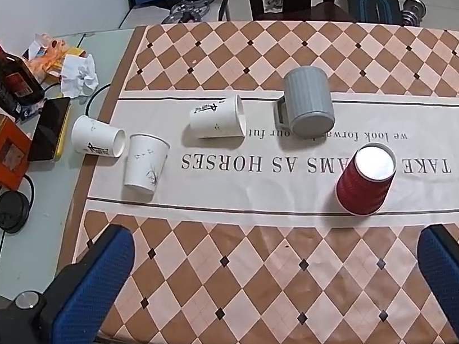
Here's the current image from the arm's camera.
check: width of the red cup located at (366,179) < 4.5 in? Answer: yes
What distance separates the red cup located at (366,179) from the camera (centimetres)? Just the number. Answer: 44.1
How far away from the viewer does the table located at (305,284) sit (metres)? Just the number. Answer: 0.456
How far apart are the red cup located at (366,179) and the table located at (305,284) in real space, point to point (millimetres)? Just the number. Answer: 175
